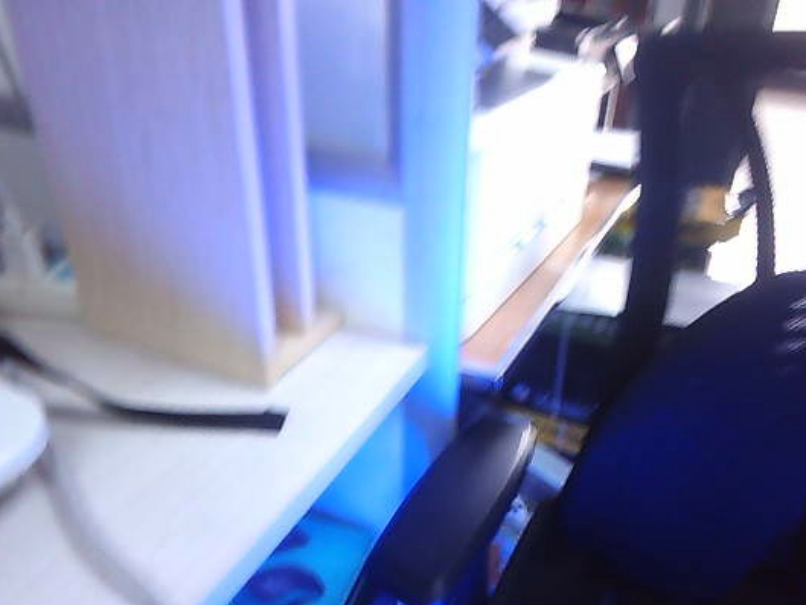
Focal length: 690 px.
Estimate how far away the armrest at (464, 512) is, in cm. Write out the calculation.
Real size ≈ 8.1 cm
Edge pixels: (417, 482), (494, 531)
Apparent size = √((494 - 417)² + (531 - 482)²) = 91 px
Distance from the camera = focal length × real size / apparent size = 690 × 8.1 / 91 = 61.4 cm
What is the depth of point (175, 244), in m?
0.545
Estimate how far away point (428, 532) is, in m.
0.571
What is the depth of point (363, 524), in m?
0.820
